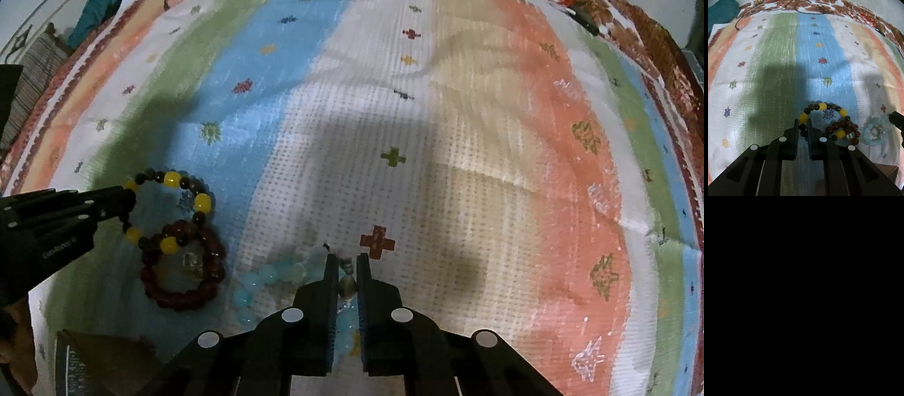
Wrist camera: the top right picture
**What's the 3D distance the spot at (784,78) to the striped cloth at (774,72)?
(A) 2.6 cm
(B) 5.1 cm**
A

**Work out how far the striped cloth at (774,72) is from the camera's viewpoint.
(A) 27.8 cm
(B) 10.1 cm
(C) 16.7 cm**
C

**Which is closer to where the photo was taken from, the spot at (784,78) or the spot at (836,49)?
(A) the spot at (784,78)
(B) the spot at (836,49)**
A

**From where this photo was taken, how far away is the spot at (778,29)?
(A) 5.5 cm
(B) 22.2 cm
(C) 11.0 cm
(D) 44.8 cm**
B

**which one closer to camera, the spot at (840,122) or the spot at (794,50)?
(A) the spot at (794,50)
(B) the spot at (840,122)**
B

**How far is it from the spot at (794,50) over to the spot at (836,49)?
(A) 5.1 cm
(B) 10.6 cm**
B

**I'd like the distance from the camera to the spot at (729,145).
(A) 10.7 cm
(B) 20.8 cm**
A

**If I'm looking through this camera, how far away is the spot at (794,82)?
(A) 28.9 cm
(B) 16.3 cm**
B

